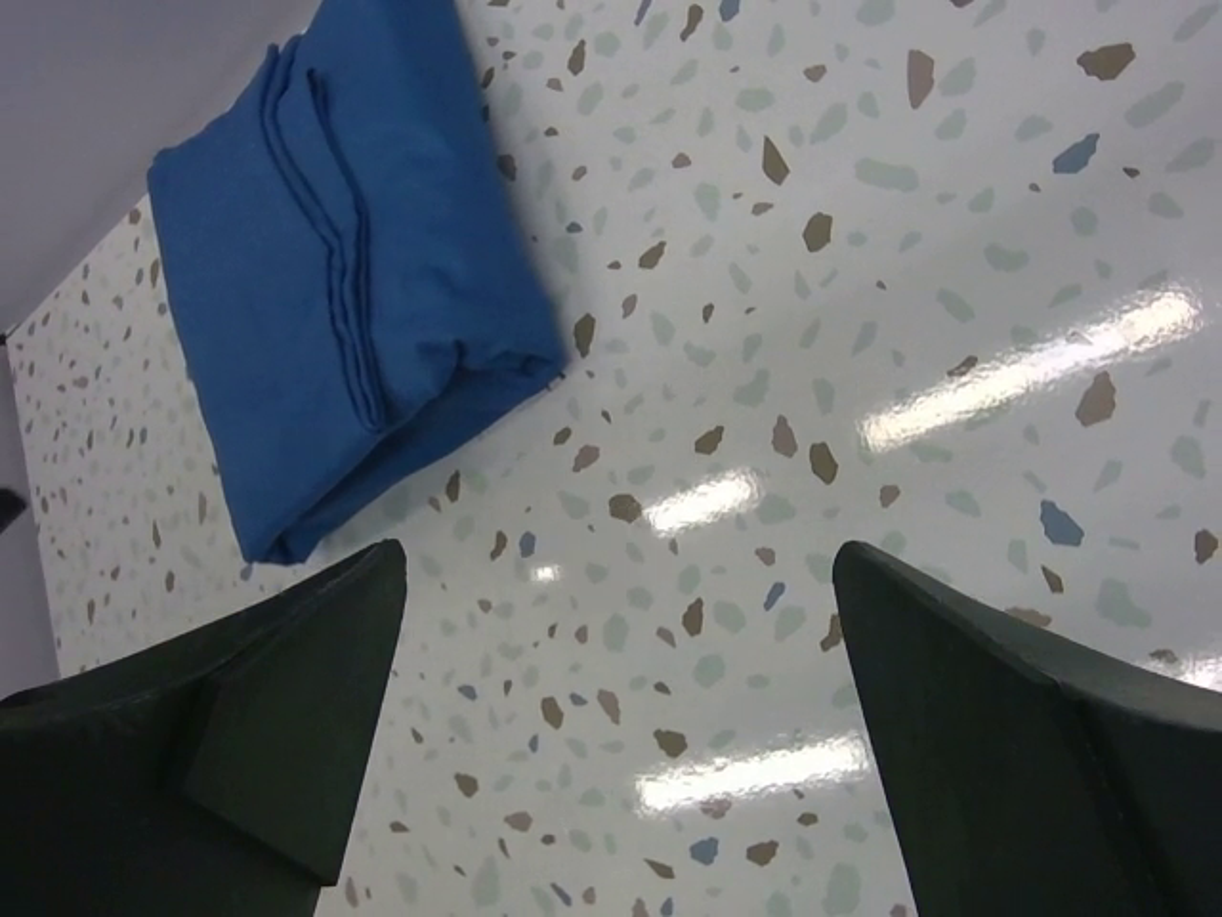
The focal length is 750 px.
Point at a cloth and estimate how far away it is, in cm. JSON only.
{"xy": [363, 310], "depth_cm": 40.7}
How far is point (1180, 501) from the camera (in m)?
0.290
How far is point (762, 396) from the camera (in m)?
0.376
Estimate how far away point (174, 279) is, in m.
0.518
